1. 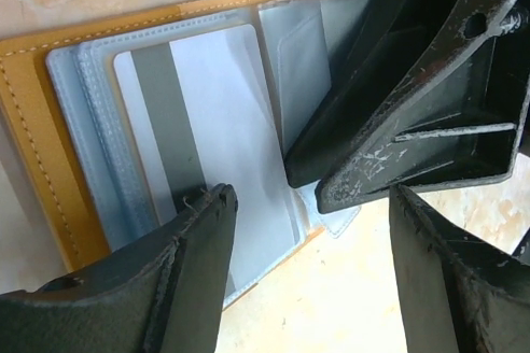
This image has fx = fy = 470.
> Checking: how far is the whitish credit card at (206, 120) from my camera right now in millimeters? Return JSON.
{"result_mm": 148}
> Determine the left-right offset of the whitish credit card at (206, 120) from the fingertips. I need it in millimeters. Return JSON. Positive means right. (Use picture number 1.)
{"right_mm": -33}
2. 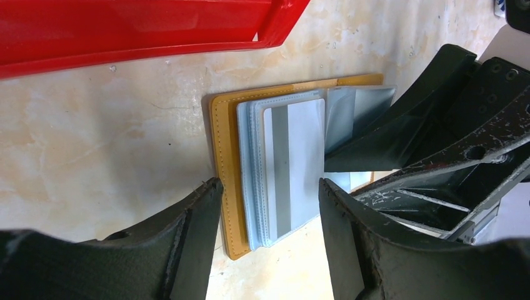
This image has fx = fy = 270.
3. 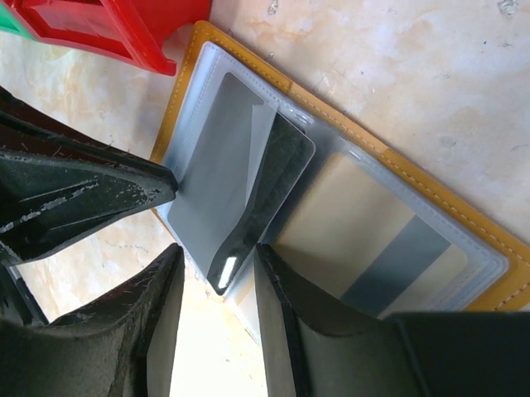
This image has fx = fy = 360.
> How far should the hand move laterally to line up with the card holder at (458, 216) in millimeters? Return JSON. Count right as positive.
{"right_mm": 74}
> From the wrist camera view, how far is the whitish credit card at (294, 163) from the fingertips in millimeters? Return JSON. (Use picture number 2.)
{"result_mm": 29}
